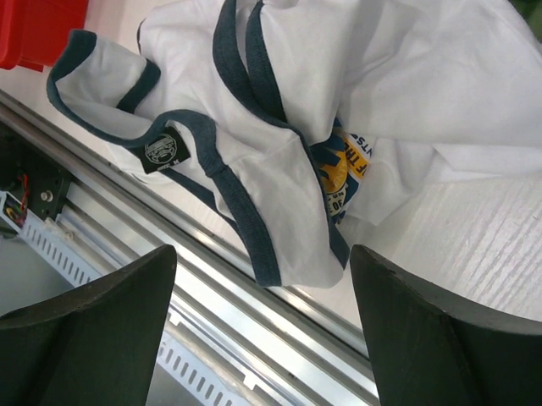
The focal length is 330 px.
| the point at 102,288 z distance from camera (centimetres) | 9 |
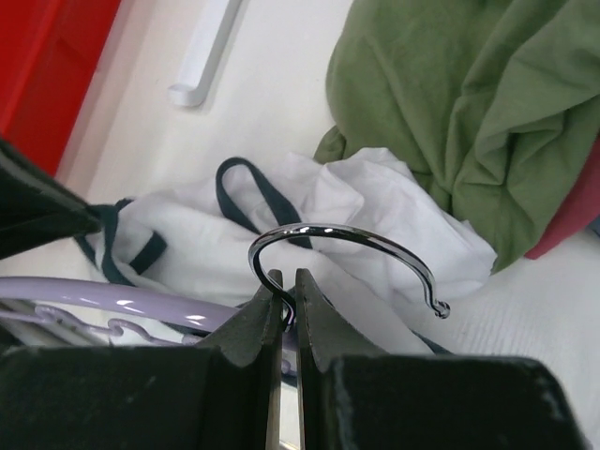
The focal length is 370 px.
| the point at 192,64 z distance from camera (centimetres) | 39 |
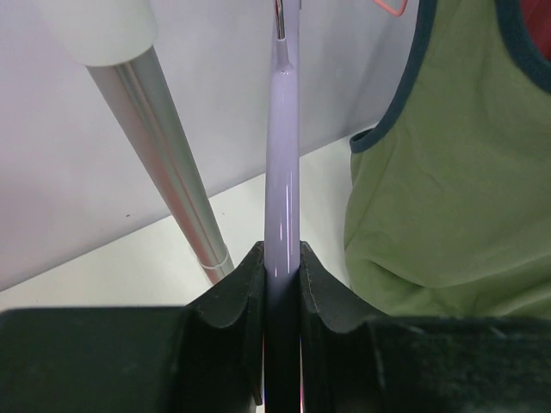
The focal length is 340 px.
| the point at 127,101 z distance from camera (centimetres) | 10 |
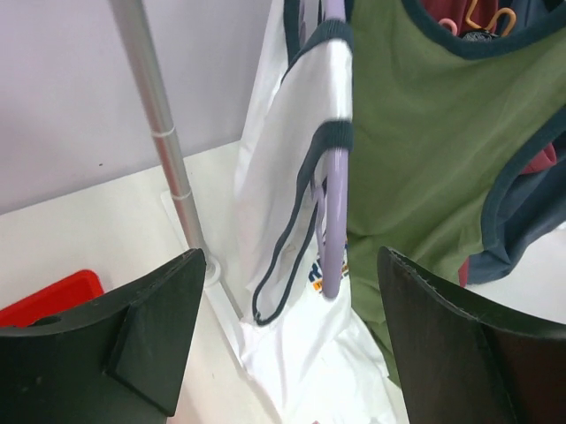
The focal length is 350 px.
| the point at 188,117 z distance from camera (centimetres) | 67 |
